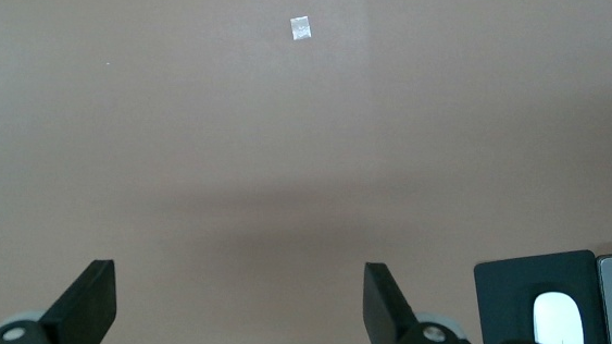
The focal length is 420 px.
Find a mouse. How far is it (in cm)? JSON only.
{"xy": [558, 326], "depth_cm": 56.7}
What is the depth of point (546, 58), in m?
0.563
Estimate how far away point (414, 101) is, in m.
0.577
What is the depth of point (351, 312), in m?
0.593
